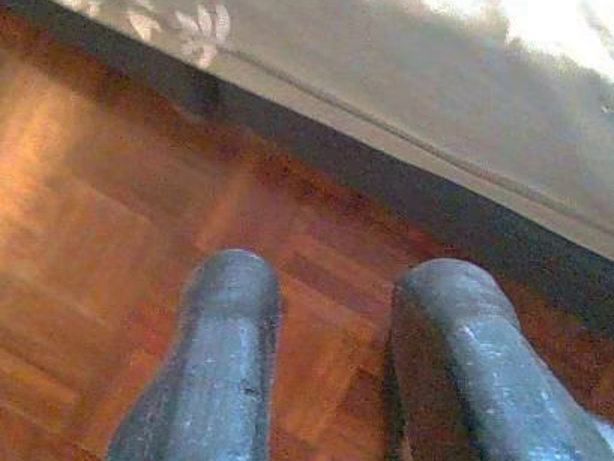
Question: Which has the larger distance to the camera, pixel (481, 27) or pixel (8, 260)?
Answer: pixel (8, 260)

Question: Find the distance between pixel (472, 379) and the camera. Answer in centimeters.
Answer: 6.7 centimeters

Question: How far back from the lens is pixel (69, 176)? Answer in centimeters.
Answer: 67.0 centimeters

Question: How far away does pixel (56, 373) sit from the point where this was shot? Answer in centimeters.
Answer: 66.1 centimeters

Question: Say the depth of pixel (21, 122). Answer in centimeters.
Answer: 66.6 centimeters

